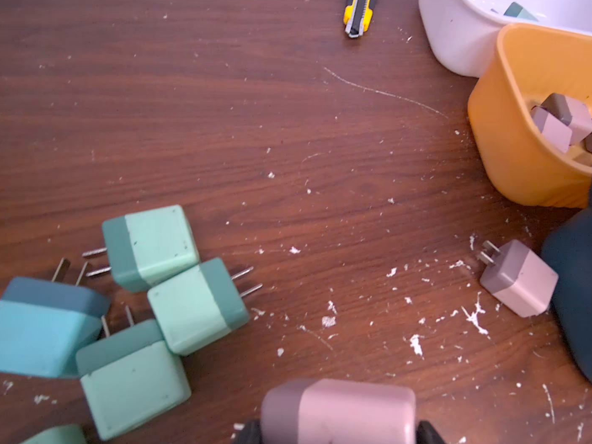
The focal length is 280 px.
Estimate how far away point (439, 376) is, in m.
0.209
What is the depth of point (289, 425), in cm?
7.6
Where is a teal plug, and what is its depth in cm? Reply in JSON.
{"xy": [150, 247], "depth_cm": 17.2}
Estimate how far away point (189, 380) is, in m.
0.176
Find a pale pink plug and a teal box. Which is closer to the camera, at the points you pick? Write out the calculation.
Pale pink plug: pixel (518, 279), depth ≈ 21.9 cm
Teal box: pixel (198, 307), depth ≈ 16.6 cm
Depths: 16.6 < 21.9
Answer: teal box
